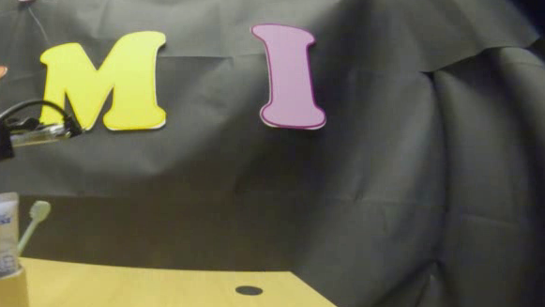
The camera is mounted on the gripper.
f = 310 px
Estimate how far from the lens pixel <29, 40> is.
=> about 25.2 in
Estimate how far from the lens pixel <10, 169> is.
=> about 21.3 in
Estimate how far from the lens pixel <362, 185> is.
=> about 27.2 in
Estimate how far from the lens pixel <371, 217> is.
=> about 26.9 in
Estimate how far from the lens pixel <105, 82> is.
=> about 25.2 in
